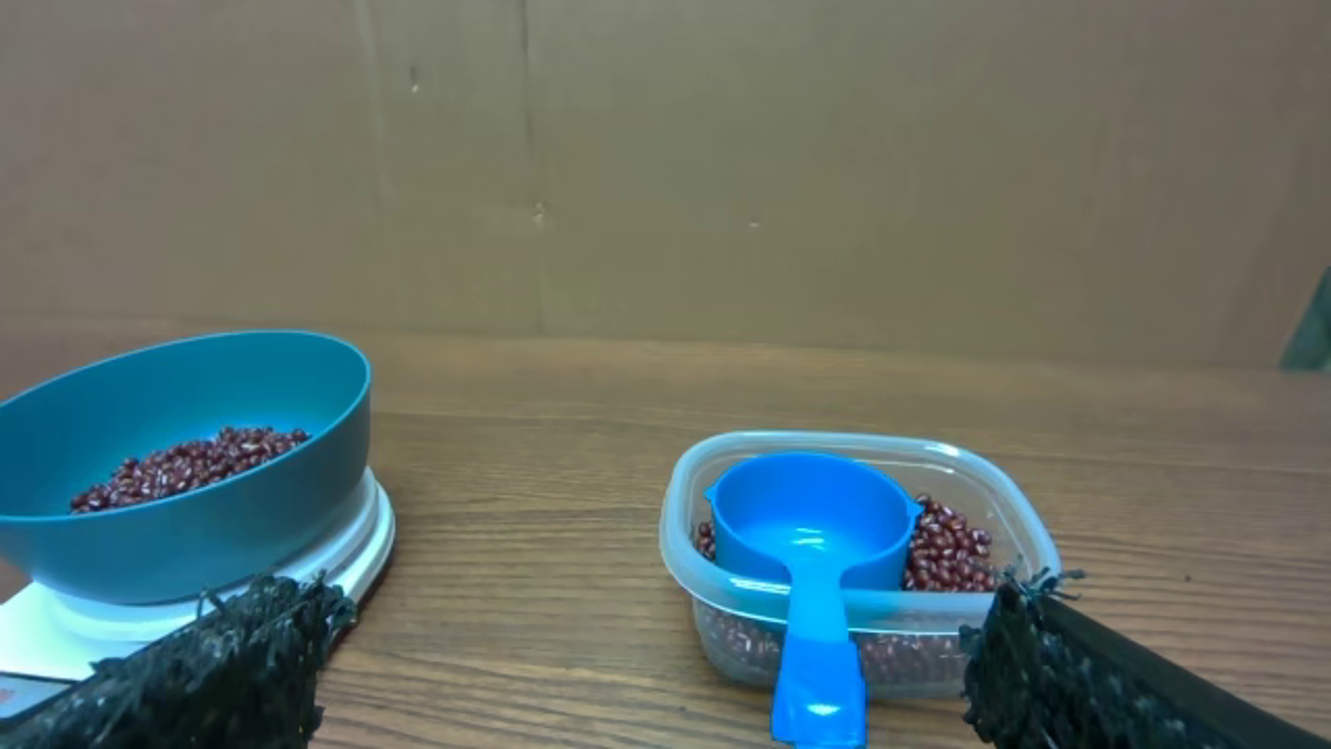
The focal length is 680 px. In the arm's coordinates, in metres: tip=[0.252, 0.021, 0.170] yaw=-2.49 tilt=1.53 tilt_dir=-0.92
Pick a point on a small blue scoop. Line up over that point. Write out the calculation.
Small blue scoop: at (816, 517)
Spot straight below the gripper: below the image
Error right in the image ≈ 0.077 m
Error up in the image ≈ 0.199 m
Image right, in the arm's axes = (cos(yaw), sin(yaw)) = (cos(-2.49), sin(-2.49)) = (-0.795, -0.606)
Image up, in the arm's axes = (-sin(yaw), cos(yaw)) = (0.606, -0.795)
Move = error right × image right + error up × image up = 0.077 × (-0.795, -0.606) + 0.199 × (0.606, -0.795) = (0.059, -0.205) m
New position = tip + move = (0.252, 0.021) + (0.059, -0.205) = (0.311, -0.184) m
Length of the move = √(0.059² + (-0.205)²) = 0.213 m
Already lined up (within 0.02 m)? 0.213 ≥ 0.02, so no
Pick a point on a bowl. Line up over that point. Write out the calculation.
Bowl: at (159, 550)
Spot straight below the gripper: below the image
Error right in the image ≈ -0.194 m
Error up in the image ≈ 0.129 m
Image right, in the arm's axes = (cos(yaw), sin(yaw)) = (cos(-2.49), sin(-2.49)) = (-0.795, -0.606)
Image up, in the arm's axes = (-sin(yaw), cos(yaw)) = (0.606, -0.795)
Move = error right × image right + error up × image up = -0.194 × (-0.795, -0.606) + 0.129 × (0.606, -0.795) = (0.232, 0.015) m
New position = tip + move = (0.252, 0.021) + (0.232, 0.015) = (0.484, 0.036) m
Length of the move = √(0.232² + 0.015²) = 0.232 m
Already lined up (within 0.02 m)? 0.232 ≥ 0.02, so no
